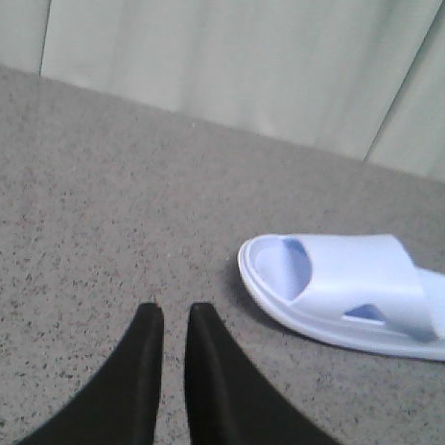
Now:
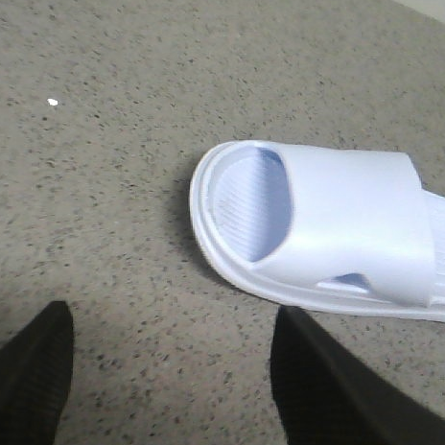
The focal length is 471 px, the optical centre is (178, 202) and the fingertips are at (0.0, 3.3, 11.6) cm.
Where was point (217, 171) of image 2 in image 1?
[254, 249]
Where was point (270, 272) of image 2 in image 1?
[305, 306]
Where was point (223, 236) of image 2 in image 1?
[267, 284]
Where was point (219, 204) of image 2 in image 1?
[260, 269]
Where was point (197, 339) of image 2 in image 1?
[259, 360]
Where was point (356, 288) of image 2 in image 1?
[375, 321]
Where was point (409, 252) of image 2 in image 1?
[405, 287]
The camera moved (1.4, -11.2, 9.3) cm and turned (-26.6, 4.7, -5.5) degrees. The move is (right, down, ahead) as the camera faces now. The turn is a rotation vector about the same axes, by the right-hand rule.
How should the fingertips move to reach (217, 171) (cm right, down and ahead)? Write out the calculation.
Same point in image 1: (254, 249)
Lens distortion: small
Corrected for the turn = (254, 249) rotated by (26.6, -4.7, 5.5) degrees = (224, 29)
Parallax in y = 29 - 171 = -142 px
Pixels from centre = 29 - 202 = -173 px
Depth = (focal length * move down - pixels from centre * move ahead) / parallax = (471 * (-11.2) - (-173) * 9.3) / (-142) = (-5275.2 - (-1608.9)) / (-142) = -3666.3 / (-142) = 25.8 cm
Right of the camera = (x - centre x) * depth / focal length = (217 - 178) * 25.8 / 471 = 2.1 cm
Down from the camera = (y - centre y) * depth / focal length = (171 - 202) * 25.8 / 471 = -1.7 cm
Offset = (right, down, depth) - fingertips = (2.1, -1.7, 25.8) - (0.0, 3.3, 11.6) = (2.1, -5.0, 14.2) cm
Would closing now pinch that exact spot? no
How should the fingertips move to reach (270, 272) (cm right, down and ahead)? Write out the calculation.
Same point in image 1: (305, 306)
Lens distortion: small
Corrected for the turn = (305, 306) rotated by (26.6, -4.7, 5.5) degrees = (264, 93)
Parallax in y = 93 - 272 = -179 px
Pixels from centre = 93 - 202 = -109 px
Depth = (focal length * move down - pixels from centre * move ahead) / parallax = (471 * (-11.2) - (-109) * 9.3) / (-179) = (-5275.2 - (-1013.7)) / (-179) = -4261.5 / (-179) = 23.8 cm
Right of the camera = (x - centre x) * depth / focal length = (270 - 178) * 23.8 / 471 = 4.6 cm
Down from the camera = (y - centre y) * depth / focal length = (272 - 202) * 23.8 / 471 = 3.5 cm
Offset = (right, down, depth) - fingertips = (4.6, 3.5, 23.8) - (0.0, 3.3, 11.6) = (4.6, 0.2, 12.2) cm
Would closing now pinch that exact spot? no
